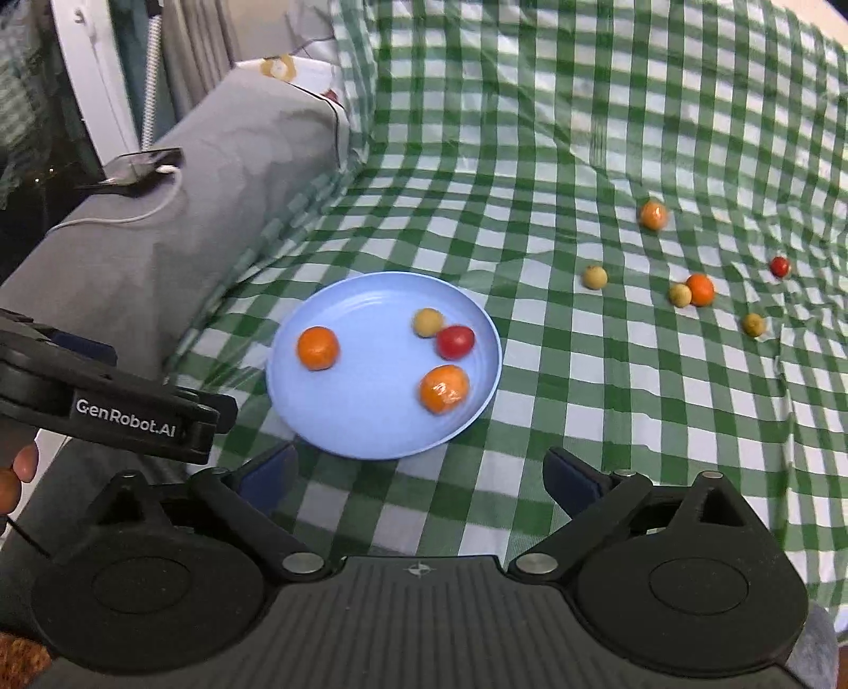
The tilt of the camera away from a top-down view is 39°.
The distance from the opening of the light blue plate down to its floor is 2.0 centimetres.
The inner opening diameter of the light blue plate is 18.9 centimetres.
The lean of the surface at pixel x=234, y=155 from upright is 40°.
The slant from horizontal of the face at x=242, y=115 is 25°.
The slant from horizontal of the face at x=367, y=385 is 1°.
